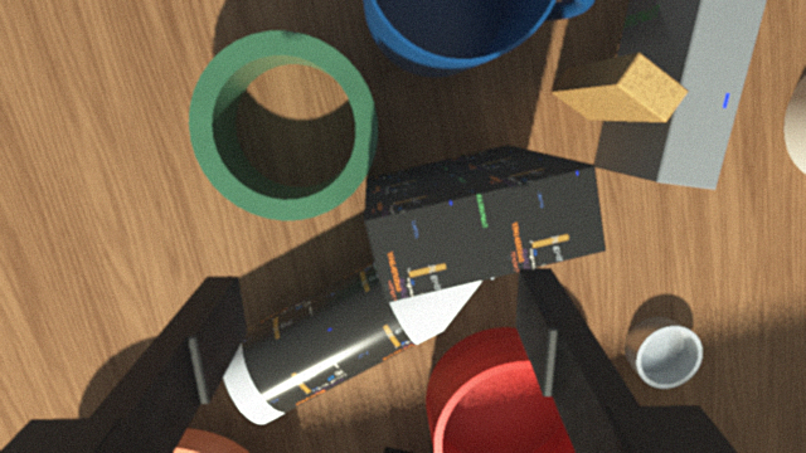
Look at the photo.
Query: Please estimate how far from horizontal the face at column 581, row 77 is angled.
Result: roughly 90°
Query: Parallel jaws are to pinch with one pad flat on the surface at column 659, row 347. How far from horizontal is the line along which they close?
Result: roughly 90°
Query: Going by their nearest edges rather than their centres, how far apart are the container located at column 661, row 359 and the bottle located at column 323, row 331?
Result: roughly 12 centimetres
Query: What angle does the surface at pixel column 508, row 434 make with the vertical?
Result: roughly 90°
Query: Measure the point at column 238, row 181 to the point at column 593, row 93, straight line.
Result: roughly 20 centimetres
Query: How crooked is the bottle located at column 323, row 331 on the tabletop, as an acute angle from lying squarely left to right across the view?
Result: roughly 28°
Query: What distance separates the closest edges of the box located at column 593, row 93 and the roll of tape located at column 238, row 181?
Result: roughly 11 centimetres
